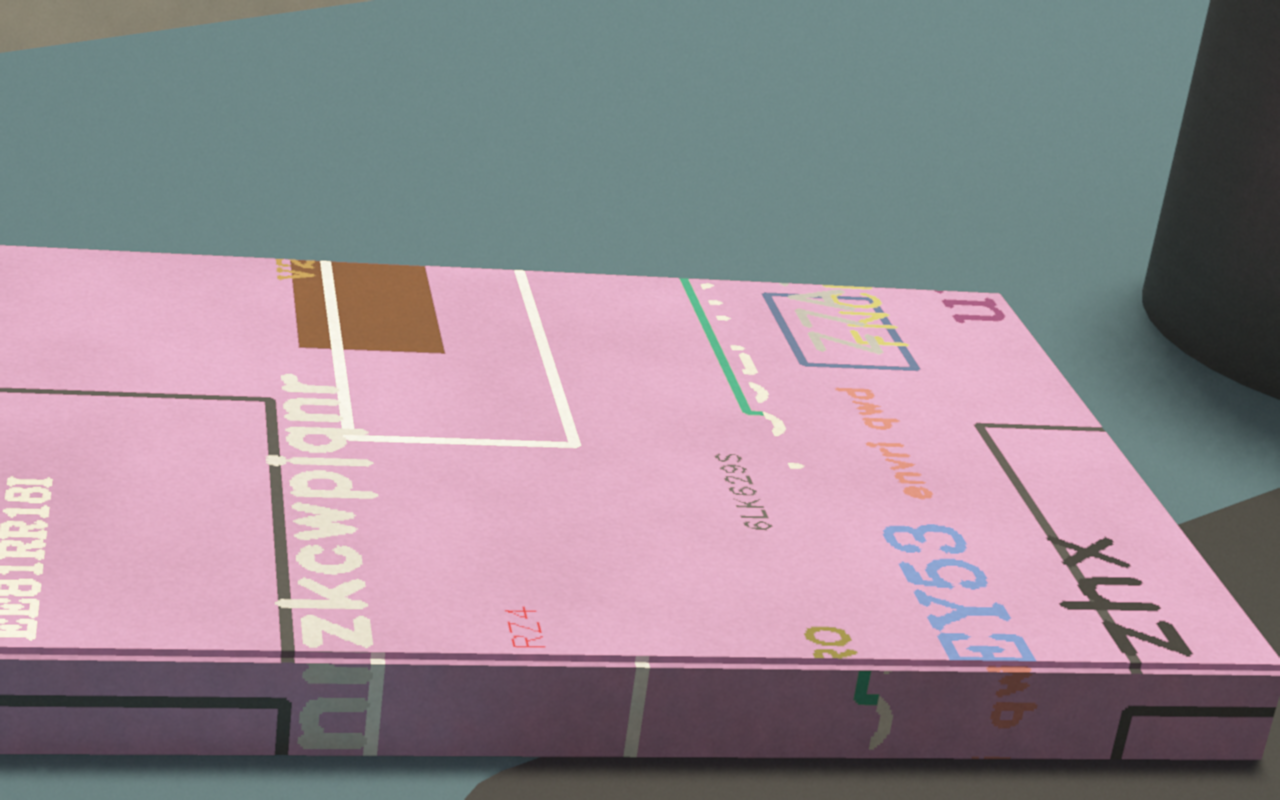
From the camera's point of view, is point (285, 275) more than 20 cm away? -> Yes
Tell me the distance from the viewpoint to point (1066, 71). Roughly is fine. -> 58 cm
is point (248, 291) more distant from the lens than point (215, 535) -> Yes
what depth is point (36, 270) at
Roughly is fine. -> 36 cm
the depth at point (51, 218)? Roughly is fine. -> 41 cm
